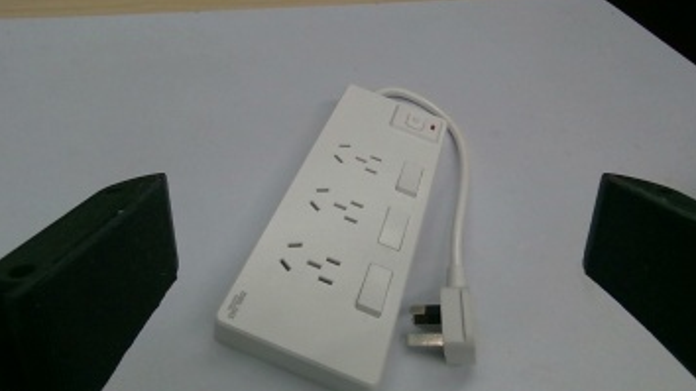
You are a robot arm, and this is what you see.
In the real world, how wide is the power strip @ (348, 234)?
Options: 6cm | 8cm | 12cm | 17cm
-> 8cm
Depth reading at the power strip @ (348, 234)?
Options: 25cm | 14cm | 8cm
-> 25cm
how far away is the power strip @ (348, 234) from the plug @ (447, 325)
Options: 14cm | 4cm | 7cm | 2cm
-> 7cm
